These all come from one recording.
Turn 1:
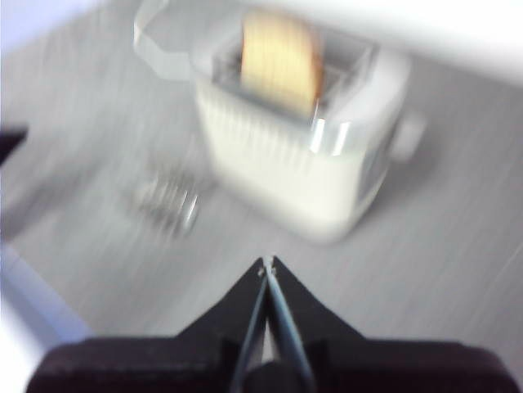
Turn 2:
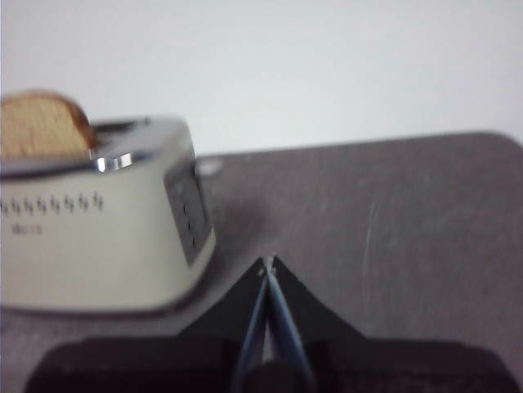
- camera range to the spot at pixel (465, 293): 14.2 inches
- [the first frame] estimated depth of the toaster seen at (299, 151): 16.0 inches
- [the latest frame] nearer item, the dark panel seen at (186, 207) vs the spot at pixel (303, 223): the dark panel seen at (186, 207)
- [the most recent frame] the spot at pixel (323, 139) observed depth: 30.5 inches
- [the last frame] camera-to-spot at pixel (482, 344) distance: 12.1 inches
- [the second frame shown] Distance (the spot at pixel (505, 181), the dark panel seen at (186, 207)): 18.1 inches
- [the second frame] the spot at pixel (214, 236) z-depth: 17.8 inches
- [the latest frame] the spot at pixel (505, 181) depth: 21.3 inches
